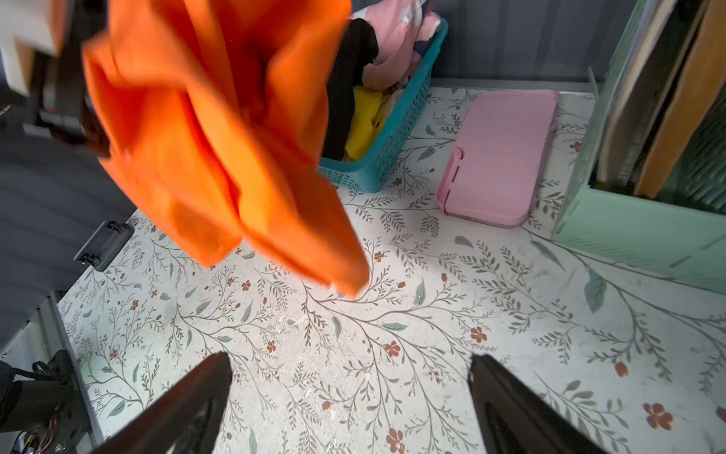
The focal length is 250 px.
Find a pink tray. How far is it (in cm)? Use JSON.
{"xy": [495, 167], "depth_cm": 31.5}
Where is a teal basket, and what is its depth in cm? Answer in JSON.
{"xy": [361, 175], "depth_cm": 31.0}
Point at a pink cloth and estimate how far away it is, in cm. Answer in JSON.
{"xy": [402, 24], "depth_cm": 29.0}
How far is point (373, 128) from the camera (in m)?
0.314
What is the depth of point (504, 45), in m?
0.365
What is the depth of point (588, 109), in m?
0.327
